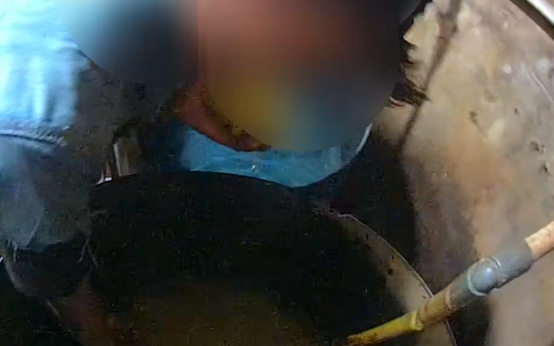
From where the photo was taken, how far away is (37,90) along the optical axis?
0.196m

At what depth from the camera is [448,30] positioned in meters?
0.811

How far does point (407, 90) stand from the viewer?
285 millimetres

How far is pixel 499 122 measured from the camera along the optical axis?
71.1 cm

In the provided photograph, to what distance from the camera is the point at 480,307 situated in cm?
64.2

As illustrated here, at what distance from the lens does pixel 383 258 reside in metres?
0.483
